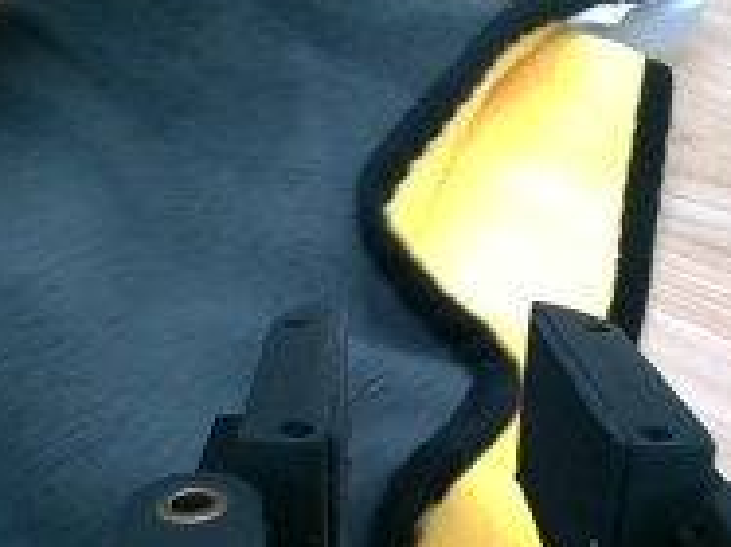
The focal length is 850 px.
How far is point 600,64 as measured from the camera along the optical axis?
271mm

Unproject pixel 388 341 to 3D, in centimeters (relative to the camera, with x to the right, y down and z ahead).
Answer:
(0.5, 1.6, 19.7)

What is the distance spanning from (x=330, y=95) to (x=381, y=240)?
0.060 metres

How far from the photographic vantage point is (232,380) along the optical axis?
0.182 meters

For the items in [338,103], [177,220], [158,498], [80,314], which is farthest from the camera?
[338,103]

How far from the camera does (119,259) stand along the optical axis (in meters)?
0.203

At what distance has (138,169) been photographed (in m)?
0.225

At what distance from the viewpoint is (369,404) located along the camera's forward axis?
18.3 centimetres

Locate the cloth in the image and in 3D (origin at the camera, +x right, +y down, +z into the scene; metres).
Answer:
(29, 326), at (-0.073, 0.012, 0.185)

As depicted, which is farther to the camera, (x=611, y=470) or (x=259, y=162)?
(x=259, y=162)

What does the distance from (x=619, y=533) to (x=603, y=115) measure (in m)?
0.202

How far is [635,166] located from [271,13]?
119mm

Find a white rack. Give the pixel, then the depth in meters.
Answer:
(658, 25), 0.285 meters

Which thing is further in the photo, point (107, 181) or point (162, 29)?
point (162, 29)

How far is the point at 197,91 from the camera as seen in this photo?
0.807 ft

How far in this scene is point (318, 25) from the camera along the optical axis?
0.268 m

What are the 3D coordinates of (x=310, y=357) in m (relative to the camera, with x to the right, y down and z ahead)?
(-0.006, 0.009, 0.092)

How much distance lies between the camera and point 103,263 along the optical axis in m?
0.202
